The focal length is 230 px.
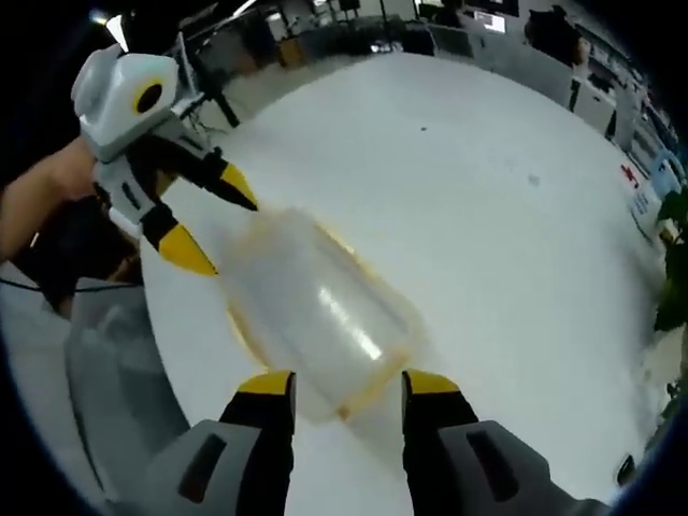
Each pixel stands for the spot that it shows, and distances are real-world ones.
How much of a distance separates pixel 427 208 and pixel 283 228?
0.188 meters

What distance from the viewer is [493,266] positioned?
21.3 cm

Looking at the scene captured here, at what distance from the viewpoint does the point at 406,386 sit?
0.287ft

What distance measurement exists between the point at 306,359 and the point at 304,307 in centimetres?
5.6

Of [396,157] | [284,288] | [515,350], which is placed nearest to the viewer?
[515,350]

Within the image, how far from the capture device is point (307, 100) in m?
0.491

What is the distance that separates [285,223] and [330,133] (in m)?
0.212

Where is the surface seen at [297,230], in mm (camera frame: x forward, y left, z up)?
(287, 66, 44)

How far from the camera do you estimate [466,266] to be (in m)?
0.222

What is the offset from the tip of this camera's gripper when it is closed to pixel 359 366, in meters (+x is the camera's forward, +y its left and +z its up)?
(0.074, 0.001, -0.041)

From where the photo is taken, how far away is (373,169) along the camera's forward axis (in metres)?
0.310

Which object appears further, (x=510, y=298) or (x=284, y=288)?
(x=284, y=288)

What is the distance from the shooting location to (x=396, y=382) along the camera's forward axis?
18.8 centimetres

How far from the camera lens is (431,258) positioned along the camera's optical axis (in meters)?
0.234

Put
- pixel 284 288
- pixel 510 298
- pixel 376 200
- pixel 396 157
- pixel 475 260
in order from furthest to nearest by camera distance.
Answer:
pixel 396 157 → pixel 376 200 → pixel 284 288 → pixel 475 260 → pixel 510 298

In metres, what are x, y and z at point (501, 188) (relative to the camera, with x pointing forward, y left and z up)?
(0.254, -0.215, 0.106)

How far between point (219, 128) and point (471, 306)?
1.159 metres

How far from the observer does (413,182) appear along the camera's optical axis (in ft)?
0.934

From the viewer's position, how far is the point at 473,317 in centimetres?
19.7

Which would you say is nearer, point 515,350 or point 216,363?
point 515,350

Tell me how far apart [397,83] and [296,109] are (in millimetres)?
280

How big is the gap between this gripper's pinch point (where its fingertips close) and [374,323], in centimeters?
9.1

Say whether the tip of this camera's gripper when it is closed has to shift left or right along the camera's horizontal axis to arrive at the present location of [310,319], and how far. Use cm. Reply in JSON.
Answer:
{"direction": "left", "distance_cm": 5.1}

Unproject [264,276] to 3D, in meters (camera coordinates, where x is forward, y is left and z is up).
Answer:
(0.267, 0.102, -0.015)

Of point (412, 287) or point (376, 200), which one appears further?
point (376, 200)

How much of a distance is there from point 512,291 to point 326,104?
539 millimetres

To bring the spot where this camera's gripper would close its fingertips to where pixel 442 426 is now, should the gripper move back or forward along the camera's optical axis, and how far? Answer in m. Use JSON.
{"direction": "back", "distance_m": 0.072}
